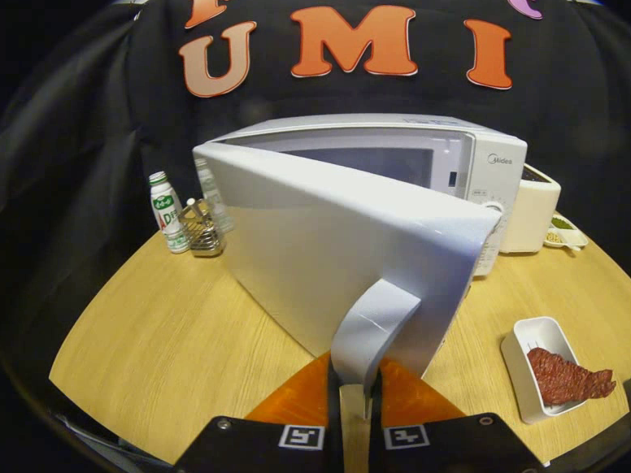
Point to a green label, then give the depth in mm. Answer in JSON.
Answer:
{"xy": [165, 203], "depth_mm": 481}

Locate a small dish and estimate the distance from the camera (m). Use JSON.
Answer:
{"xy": [566, 232], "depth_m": 0.398}

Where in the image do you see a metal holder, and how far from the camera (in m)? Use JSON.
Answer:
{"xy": [204, 229], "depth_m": 0.546}

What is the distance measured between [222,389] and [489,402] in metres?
0.308

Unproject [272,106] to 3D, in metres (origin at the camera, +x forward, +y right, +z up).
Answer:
(0.704, -0.140, 0.446)

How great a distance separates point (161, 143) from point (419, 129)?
0.961 m

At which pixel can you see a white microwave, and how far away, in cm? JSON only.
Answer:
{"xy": [474, 163], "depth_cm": 25.6}

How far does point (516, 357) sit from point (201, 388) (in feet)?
1.224

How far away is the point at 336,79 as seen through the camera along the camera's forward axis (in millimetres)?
620

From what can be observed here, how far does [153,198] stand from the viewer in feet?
1.542

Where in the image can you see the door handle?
[372,330]

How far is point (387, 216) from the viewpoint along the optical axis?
104mm

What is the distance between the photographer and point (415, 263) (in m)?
0.101

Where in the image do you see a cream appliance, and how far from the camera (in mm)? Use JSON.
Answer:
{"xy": [529, 208], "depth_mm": 336}

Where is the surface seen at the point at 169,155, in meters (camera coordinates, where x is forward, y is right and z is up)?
(0.873, -0.571, 0.356)

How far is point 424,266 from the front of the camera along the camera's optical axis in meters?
0.098

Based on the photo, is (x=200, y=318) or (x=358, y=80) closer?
(x=200, y=318)

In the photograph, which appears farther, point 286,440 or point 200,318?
point 200,318

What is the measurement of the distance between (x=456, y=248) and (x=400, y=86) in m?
0.725

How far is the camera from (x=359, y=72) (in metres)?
0.596

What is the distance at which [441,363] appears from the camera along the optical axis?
0.250 meters

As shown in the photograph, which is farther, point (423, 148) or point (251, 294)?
point (251, 294)

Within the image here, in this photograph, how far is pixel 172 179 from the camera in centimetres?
93.6
